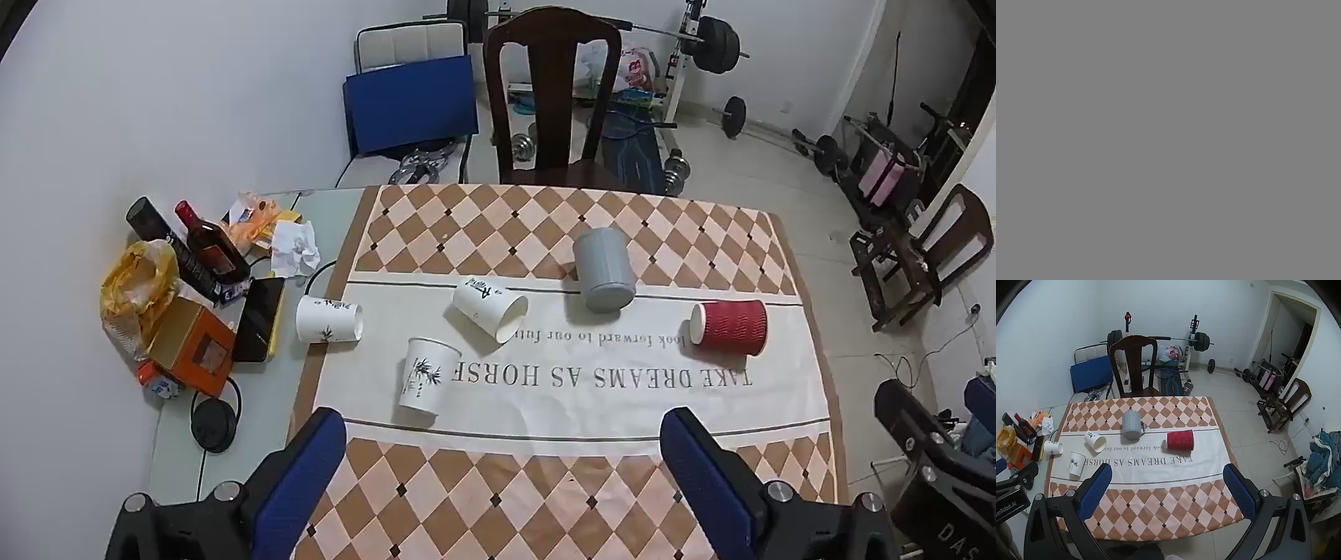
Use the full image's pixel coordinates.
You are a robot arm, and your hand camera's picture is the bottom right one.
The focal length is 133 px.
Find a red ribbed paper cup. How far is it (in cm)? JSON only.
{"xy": [1180, 441], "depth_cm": 49.1}
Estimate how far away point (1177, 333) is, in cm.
180.1
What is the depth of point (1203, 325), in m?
1.687
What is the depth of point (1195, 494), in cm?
43.0
